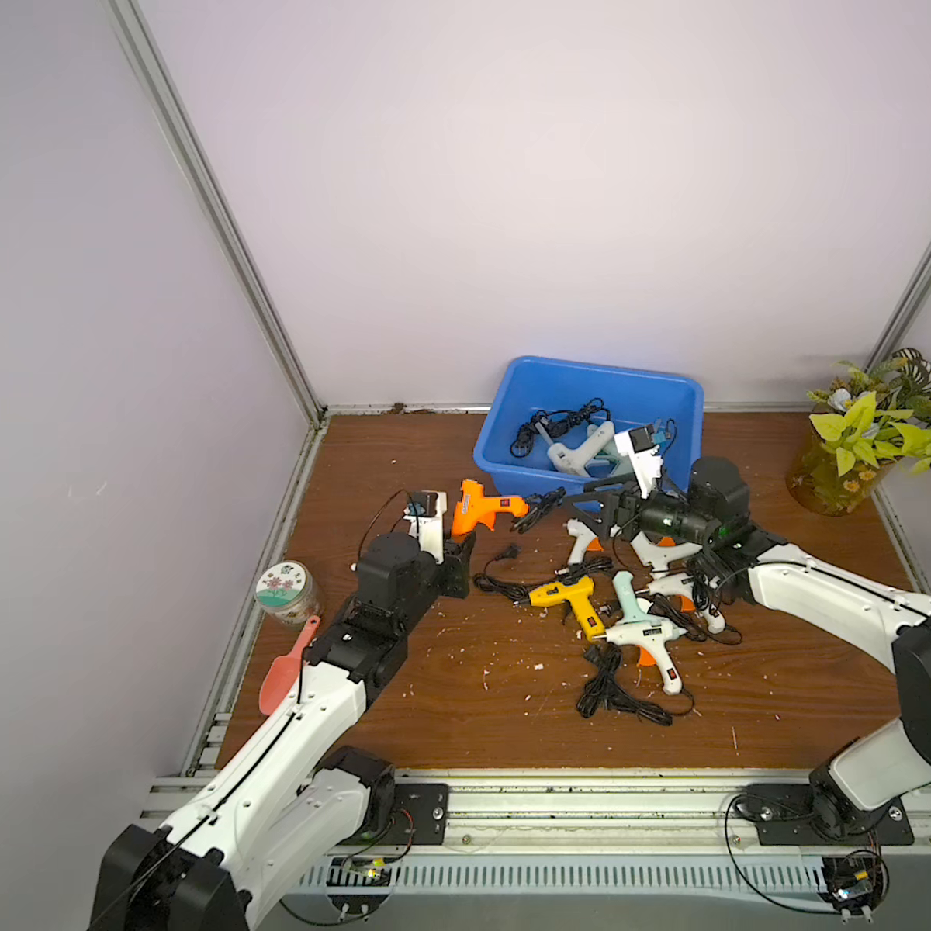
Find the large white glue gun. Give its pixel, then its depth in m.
(576, 460), 1.110 m
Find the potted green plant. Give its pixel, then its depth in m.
(877, 420), 0.952 m
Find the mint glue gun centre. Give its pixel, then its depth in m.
(631, 610), 0.913 m
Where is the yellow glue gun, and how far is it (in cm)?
(578, 591), 94.1 cm
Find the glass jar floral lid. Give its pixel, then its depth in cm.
(286, 590), 88.1 cm
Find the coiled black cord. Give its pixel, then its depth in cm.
(606, 656), 87.0 cm
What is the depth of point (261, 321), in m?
1.058
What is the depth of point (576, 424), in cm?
120.0
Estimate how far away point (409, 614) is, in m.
0.650
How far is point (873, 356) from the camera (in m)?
1.142
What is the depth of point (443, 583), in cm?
72.1
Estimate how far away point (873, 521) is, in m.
1.069
